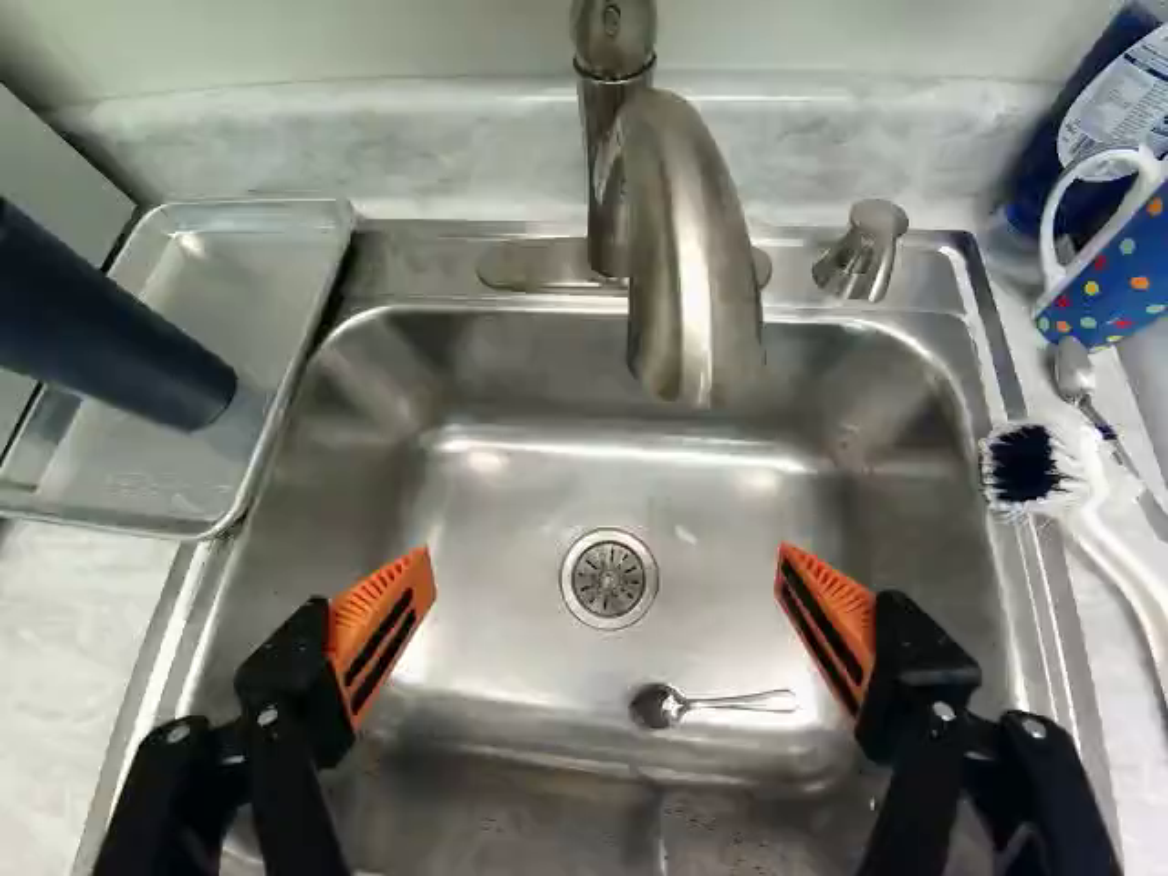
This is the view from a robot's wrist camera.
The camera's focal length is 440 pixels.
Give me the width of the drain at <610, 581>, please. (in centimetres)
11.3 cm.
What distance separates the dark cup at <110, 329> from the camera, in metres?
0.272 m.
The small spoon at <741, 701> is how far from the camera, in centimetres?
44.8 cm.
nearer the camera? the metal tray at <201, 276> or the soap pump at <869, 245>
The soap pump.
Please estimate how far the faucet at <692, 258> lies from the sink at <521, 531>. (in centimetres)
43.4 cm.
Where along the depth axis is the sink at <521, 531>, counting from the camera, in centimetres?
52.8 cm.
